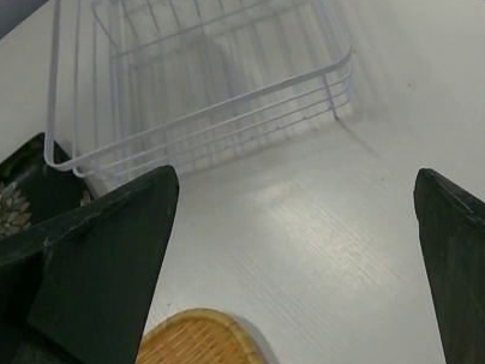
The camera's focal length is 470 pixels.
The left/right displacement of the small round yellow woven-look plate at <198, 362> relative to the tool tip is 9.4 cm left.
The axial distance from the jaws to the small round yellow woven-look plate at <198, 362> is 1.8 cm.
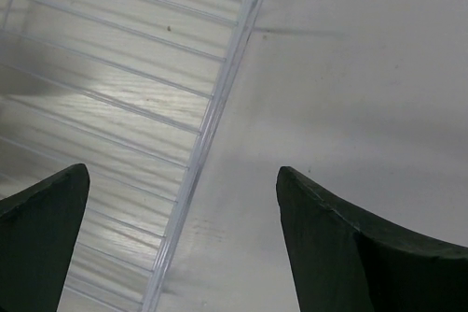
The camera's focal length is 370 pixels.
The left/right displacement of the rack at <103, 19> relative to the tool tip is 7.5 cm left.
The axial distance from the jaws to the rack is 19.4 cm.
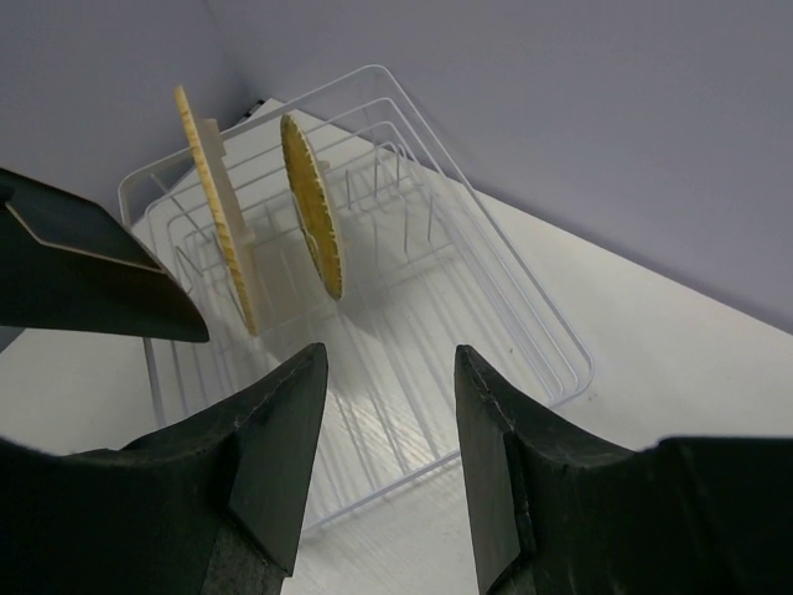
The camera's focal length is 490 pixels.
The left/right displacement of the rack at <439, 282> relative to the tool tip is 3.7 cm right.
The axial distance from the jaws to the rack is 25.6 cm.
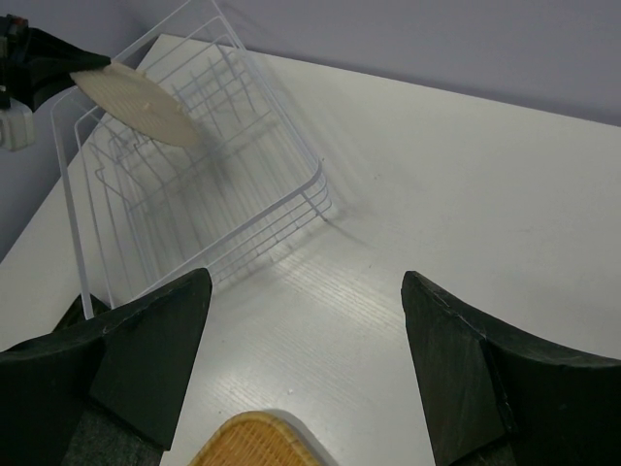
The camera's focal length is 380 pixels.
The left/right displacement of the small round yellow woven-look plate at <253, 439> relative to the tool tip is 6.3 cm left.
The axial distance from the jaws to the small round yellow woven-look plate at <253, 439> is 0.6 cm.
